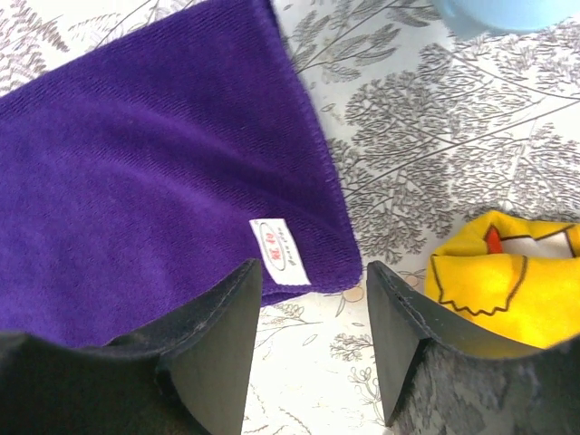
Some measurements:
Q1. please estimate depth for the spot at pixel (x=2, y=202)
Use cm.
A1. 22.2 cm

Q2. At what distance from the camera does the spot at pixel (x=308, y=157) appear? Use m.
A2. 0.180 m

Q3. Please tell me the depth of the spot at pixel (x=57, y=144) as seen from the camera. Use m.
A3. 0.205 m

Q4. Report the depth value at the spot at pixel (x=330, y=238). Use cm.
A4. 18.1 cm

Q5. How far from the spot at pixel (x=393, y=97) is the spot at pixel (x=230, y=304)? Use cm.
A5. 12.2 cm

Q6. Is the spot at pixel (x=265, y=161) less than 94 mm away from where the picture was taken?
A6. no

